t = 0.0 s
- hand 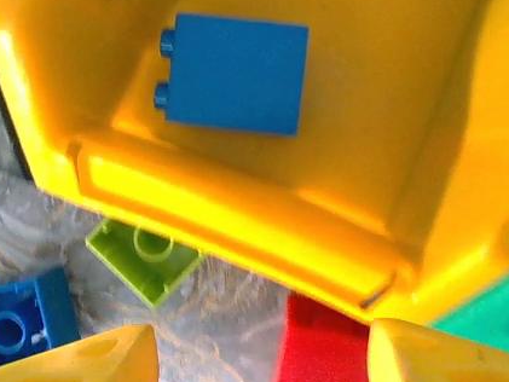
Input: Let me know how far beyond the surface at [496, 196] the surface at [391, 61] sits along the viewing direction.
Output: 0.059m
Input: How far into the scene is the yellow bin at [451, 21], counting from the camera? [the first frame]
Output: 0.156m
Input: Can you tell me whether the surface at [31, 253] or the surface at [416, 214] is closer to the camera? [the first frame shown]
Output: the surface at [416, 214]
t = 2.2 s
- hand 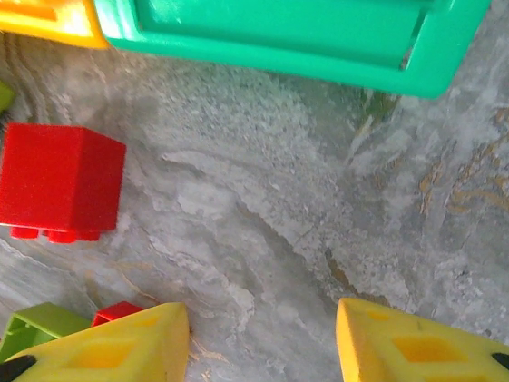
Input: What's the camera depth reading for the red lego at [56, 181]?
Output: 0.127m
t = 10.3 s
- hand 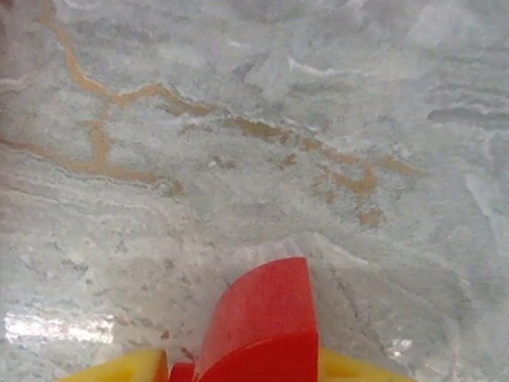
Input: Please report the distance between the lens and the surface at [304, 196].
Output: 0.099m
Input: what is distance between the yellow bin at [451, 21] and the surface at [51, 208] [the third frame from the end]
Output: 0.158m
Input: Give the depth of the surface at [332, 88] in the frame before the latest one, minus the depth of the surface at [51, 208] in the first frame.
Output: -0.031m
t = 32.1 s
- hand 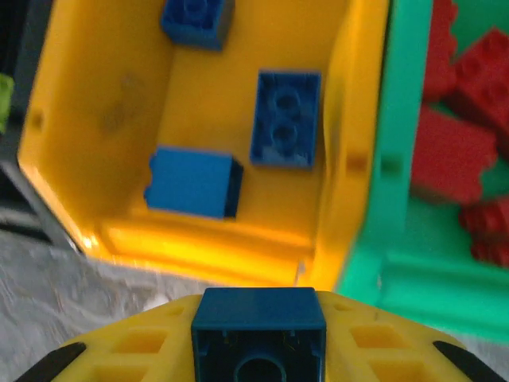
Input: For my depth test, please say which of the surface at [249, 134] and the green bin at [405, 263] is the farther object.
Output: the surface at [249, 134]
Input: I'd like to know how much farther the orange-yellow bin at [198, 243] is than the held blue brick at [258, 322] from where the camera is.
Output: 0.064m
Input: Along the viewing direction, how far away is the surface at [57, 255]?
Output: 0.195m
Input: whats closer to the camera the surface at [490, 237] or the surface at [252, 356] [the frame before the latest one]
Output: the surface at [252, 356]
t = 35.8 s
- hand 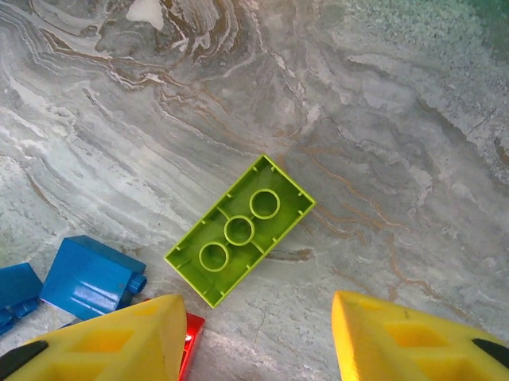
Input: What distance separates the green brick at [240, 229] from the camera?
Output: 0.139m
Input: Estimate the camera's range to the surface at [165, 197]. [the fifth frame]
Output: 0.160m
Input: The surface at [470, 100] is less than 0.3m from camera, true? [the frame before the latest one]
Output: yep
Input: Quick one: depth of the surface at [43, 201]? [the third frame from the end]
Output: 0.099m
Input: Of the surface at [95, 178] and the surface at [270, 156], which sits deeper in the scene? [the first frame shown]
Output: the surface at [270, 156]
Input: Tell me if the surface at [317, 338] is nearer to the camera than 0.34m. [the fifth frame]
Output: yep
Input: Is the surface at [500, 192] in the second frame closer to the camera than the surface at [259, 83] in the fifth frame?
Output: yep
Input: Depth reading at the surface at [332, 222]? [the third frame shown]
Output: 0.100m
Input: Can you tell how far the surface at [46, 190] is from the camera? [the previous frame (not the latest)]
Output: 0.119m
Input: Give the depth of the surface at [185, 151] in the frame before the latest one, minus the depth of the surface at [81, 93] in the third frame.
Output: 0.054m
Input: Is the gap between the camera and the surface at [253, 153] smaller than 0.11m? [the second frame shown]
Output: nope
